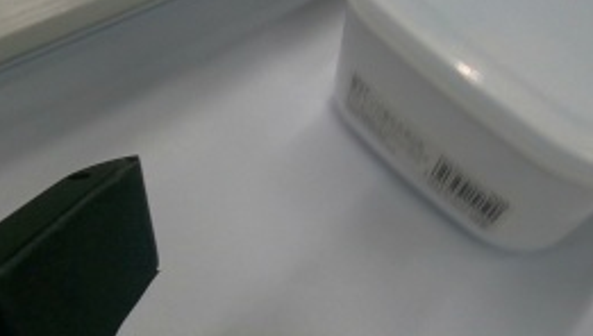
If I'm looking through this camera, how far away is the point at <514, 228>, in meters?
0.152 m
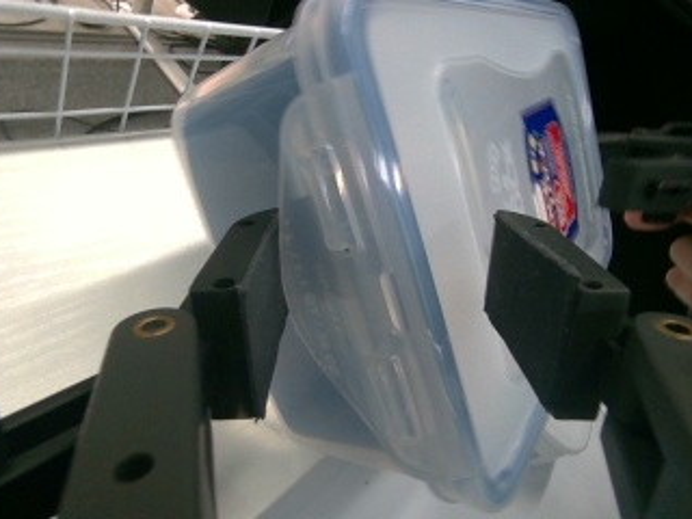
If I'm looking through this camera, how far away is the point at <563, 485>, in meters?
0.473 m
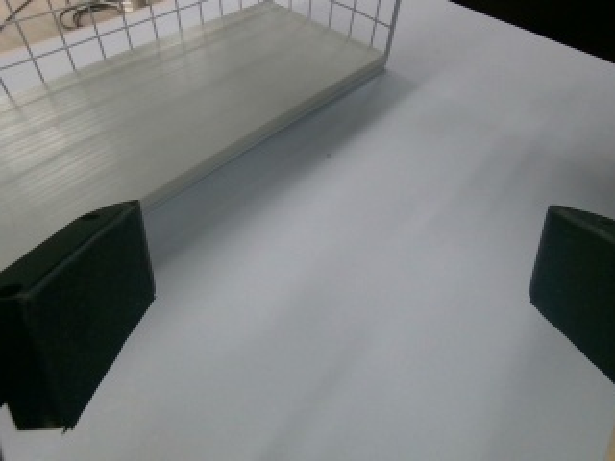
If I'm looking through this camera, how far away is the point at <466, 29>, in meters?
0.458 m
